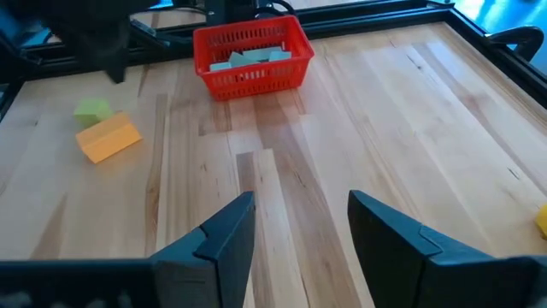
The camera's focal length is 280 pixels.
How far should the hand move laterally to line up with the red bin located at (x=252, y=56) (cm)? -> 5 left
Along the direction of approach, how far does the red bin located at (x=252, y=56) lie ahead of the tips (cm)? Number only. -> 37
